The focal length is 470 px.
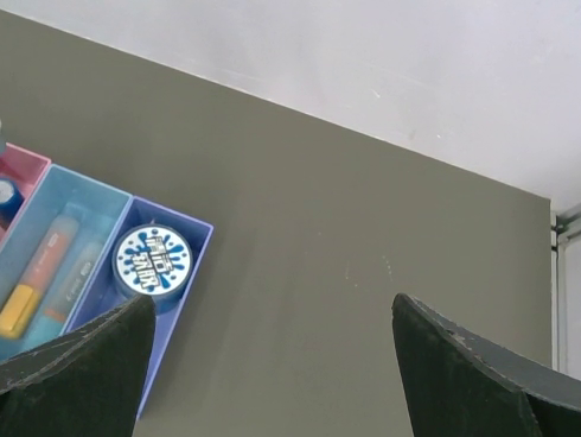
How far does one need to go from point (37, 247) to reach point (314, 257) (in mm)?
266

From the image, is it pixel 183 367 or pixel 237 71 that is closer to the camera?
pixel 183 367

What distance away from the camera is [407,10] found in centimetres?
42.1

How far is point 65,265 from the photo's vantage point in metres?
0.421

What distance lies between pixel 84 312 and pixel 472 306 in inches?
15.46

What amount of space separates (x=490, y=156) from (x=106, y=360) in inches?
21.18

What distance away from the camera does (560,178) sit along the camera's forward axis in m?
0.557

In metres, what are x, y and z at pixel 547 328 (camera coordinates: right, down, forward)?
(0.291, 0.124, 0.520)

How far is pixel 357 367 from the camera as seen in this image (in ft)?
1.480

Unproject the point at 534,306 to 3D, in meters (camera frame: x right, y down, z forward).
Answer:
(0.278, 0.101, 0.527)

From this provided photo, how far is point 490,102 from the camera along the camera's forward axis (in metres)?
0.487

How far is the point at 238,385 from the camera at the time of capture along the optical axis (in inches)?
16.49

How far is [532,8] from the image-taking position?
393 mm

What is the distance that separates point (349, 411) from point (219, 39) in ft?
1.305

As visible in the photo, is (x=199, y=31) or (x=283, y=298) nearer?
(x=283, y=298)

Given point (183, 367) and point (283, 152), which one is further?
point (283, 152)

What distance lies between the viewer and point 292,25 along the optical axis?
461 mm
